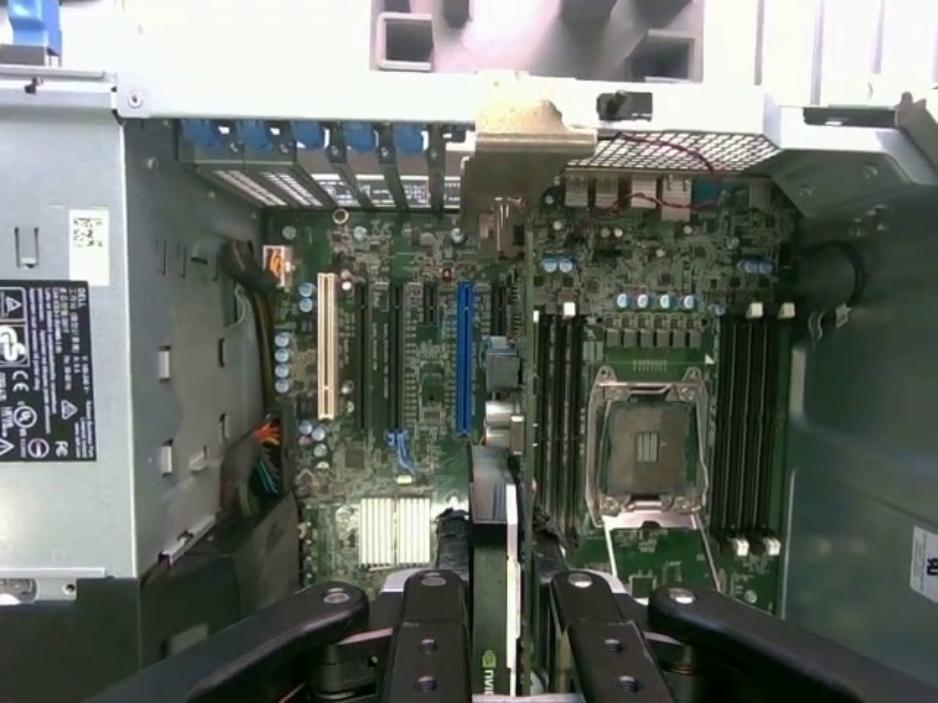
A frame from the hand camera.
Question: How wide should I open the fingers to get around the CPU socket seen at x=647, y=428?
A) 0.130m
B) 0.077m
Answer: B

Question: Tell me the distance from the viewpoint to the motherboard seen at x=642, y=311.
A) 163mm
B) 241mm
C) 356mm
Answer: C

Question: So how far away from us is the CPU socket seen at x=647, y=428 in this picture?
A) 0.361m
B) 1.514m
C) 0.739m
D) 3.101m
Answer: A

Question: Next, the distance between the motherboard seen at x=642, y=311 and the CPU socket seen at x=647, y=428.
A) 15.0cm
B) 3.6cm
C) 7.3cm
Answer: C

